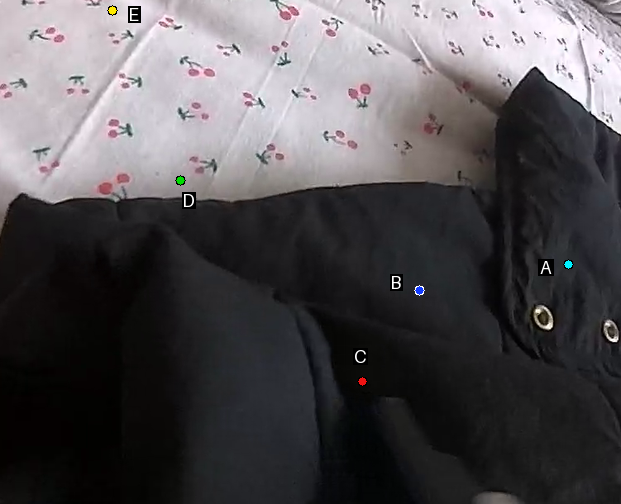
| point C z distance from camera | 13.1 cm |
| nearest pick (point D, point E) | Point D |
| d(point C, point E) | 20.2 cm |
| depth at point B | 16.9 cm |
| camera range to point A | 19.6 cm |
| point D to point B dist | 9.1 cm |
